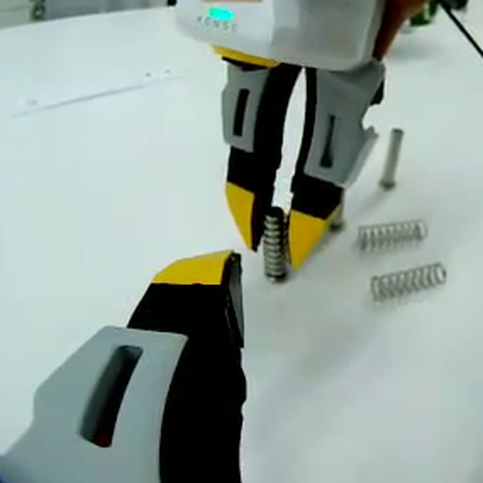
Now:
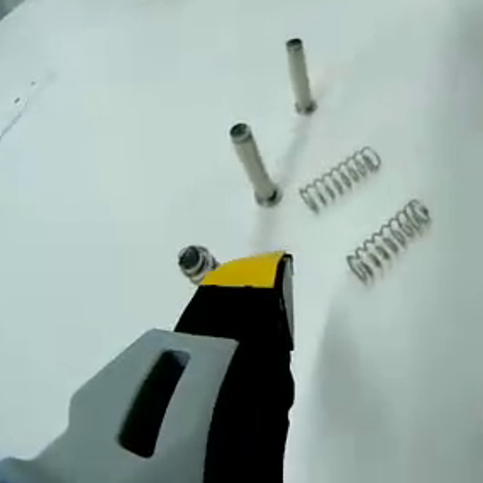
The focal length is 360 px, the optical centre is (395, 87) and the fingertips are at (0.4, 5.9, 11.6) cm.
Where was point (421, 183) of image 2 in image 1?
[450, 258]
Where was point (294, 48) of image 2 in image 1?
[395, 135]
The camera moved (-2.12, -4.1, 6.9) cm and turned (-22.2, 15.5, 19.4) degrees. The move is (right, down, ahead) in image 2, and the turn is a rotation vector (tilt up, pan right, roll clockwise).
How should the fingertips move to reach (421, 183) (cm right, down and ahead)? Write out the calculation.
Match in image 1: (450, 258)
Lens distortion: too large to triangulate
Depth by eye: about 21.9 cm
Right of the camera: about 1.6 cm
Down from the camera: about 6.0 cm
Offset = (right, down, depth) - fingertips = (1.6, 6.0, 21.9) - (0.4, 5.9, 11.6) = (1.2, 0.1, 10.3) cm
Between the fingers? no
